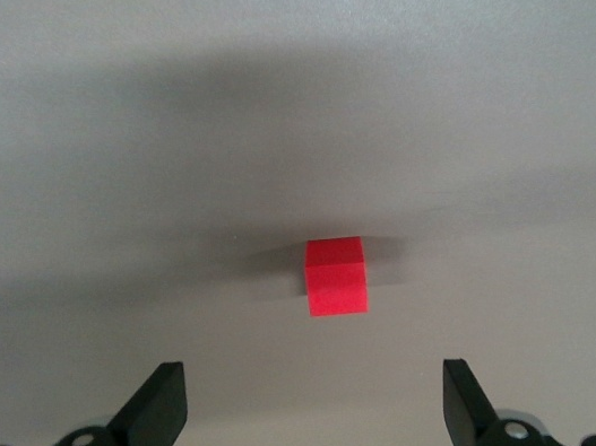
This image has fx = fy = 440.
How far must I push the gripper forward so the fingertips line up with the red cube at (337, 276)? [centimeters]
Looks like 9.1 cm.
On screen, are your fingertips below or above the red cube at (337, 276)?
In the image, the fingertips are below the red cube at (337, 276).
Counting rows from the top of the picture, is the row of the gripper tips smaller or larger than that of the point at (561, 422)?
The row number is smaller for the gripper tips.
